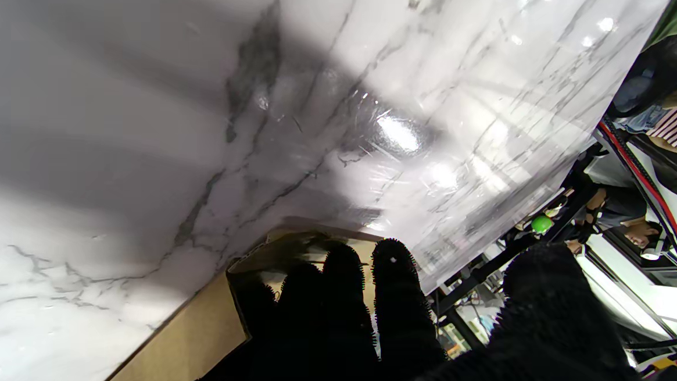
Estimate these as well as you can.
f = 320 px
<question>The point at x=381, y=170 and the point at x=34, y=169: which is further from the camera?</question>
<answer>The point at x=381, y=170</answer>
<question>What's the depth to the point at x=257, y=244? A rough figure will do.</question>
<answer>Approx. 13 cm</answer>
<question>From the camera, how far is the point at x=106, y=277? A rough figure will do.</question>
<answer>Approx. 9 cm</answer>
